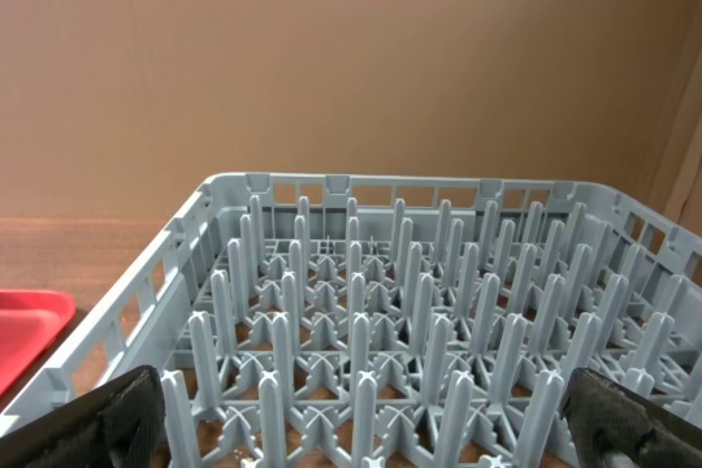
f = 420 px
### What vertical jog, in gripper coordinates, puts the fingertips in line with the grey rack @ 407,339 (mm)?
Move the gripper 185 mm down.

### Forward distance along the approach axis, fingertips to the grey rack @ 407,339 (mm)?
Around 247 mm to go.

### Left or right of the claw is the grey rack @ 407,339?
Pretty sure it's right.

